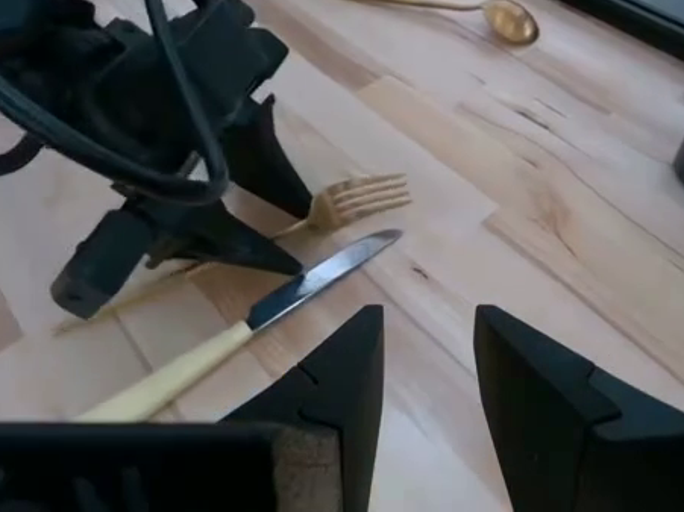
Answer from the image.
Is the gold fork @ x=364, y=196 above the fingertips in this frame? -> yes
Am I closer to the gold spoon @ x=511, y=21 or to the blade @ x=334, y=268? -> the blade
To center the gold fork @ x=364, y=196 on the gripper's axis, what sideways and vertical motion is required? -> left by 27 mm and down by 30 mm
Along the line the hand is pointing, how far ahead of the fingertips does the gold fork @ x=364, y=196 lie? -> roughly 213 mm
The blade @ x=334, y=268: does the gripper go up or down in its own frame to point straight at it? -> down
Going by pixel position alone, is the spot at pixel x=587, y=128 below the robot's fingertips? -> no
